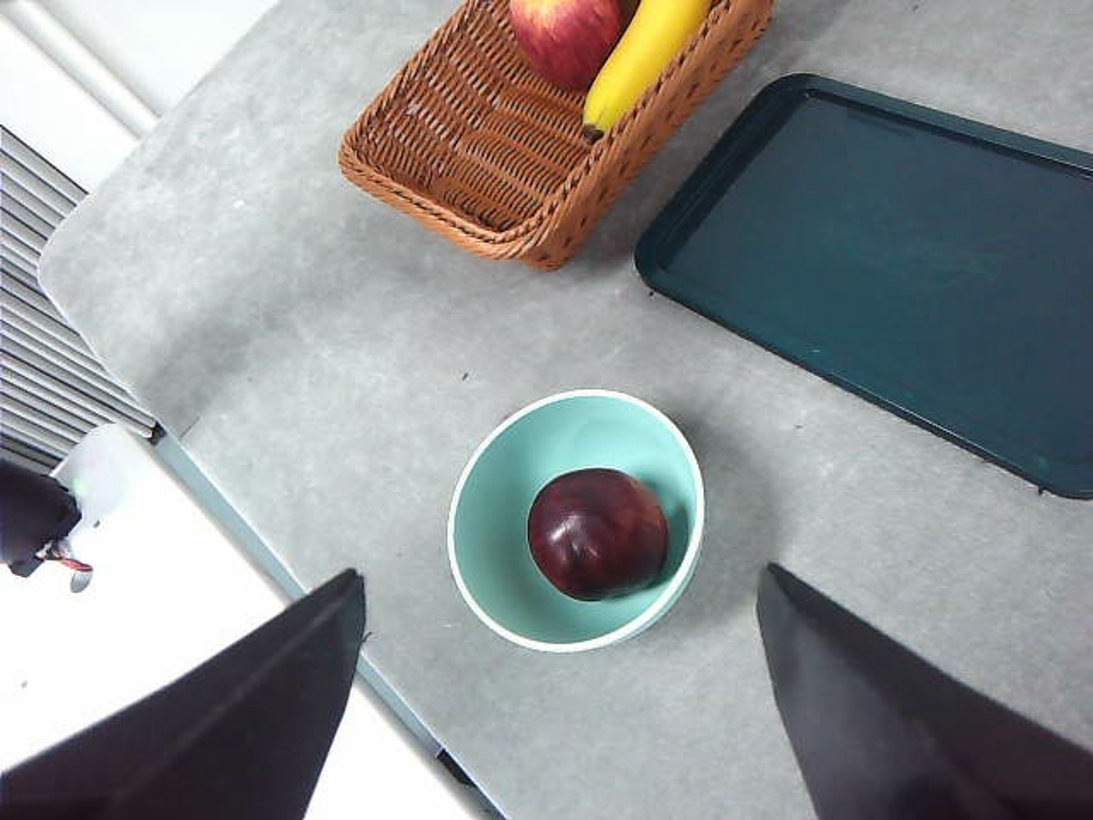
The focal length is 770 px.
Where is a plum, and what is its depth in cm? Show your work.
Location: (598, 533)
Edges: (528, 534), (668, 534)
Size in pixels = 668 - 528 = 140 px
Physical size ≈ 6.4 cm
Depth = focal length * physical size / size in pixels = 770 * 6.4 / 140 = 35.2 cm
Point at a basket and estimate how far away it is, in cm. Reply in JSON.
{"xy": [513, 146], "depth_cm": 53.1}
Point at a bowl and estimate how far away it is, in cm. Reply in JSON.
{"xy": [494, 513], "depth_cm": 37.5}
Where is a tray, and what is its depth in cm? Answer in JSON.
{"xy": [890, 257], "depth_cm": 39.5}
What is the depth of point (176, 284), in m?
0.614
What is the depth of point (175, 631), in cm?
45.7
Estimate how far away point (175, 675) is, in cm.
44.3
